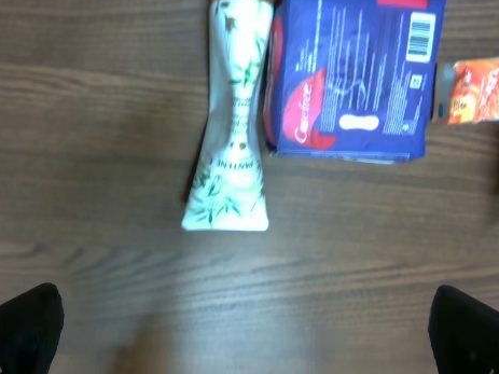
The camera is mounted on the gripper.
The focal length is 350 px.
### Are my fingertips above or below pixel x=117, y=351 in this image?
Above.

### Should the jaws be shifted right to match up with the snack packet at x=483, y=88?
Yep.

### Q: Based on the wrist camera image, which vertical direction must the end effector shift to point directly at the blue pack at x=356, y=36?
Up.

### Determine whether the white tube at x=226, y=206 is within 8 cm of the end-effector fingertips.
Nope.

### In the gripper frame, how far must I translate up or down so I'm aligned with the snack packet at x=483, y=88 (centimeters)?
Up by 1.5 cm.

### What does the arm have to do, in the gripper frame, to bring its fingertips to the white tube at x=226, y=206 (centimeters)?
Left by 1.2 cm / down by 7.9 cm / forward by 18.9 cm.

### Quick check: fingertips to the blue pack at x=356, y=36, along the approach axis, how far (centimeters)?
19.2 cm.

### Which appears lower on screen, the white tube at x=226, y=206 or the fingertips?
The fingertips.

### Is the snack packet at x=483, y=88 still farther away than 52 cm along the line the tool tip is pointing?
Nope.

